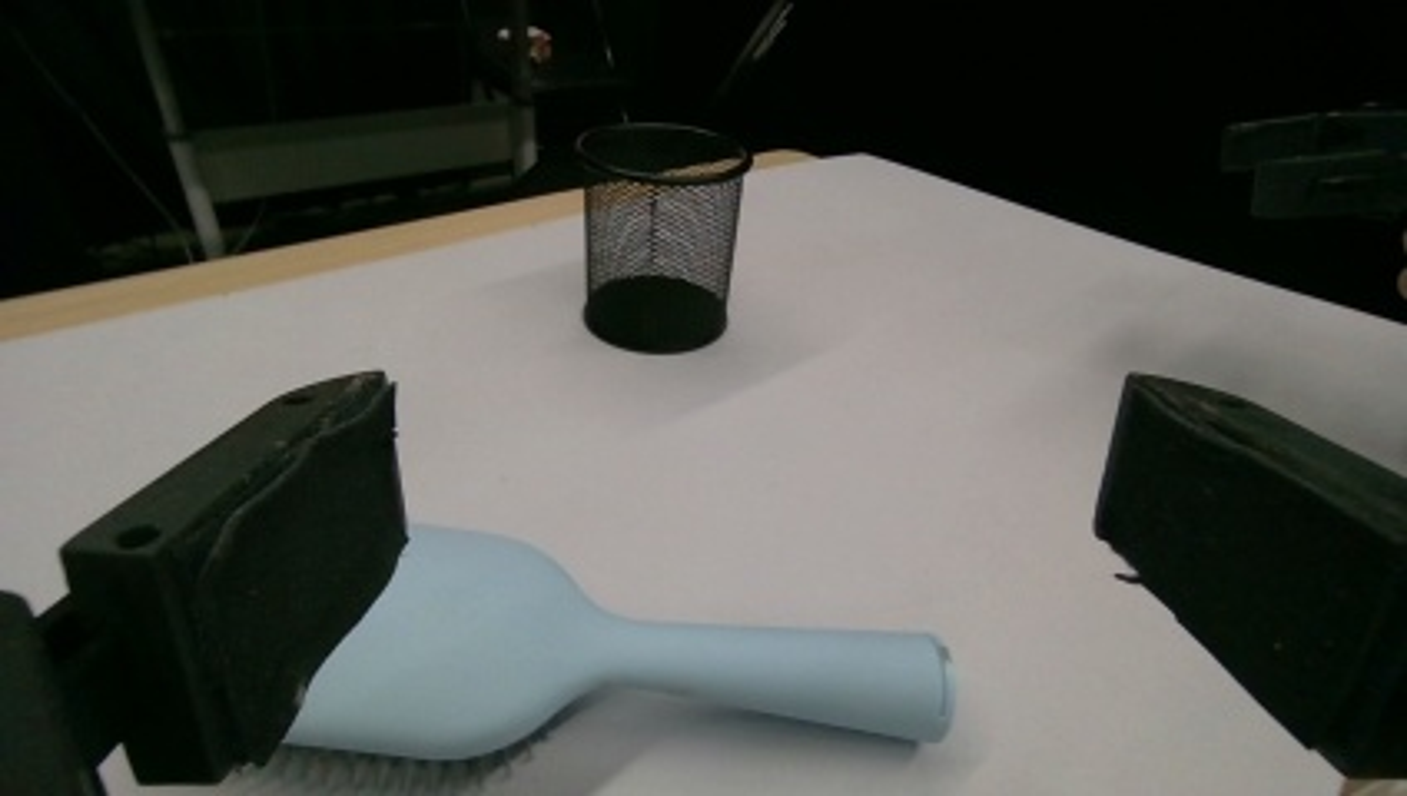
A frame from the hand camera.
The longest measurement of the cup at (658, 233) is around 127 mm.
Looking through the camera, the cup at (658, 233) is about 349 mm away.
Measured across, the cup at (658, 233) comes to 76 mm.
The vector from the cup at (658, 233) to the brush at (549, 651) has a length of 216 mm.
